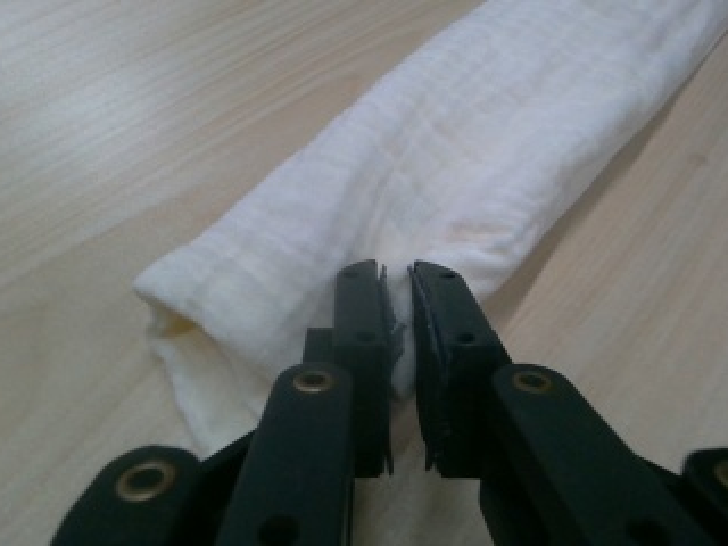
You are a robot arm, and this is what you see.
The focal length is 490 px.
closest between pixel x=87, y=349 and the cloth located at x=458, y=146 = pixel x=87, y=349
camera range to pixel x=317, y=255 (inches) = 4
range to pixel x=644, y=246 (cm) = 14
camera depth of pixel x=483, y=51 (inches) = 7
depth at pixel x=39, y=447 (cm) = 10
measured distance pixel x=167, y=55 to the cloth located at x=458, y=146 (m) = 0.11
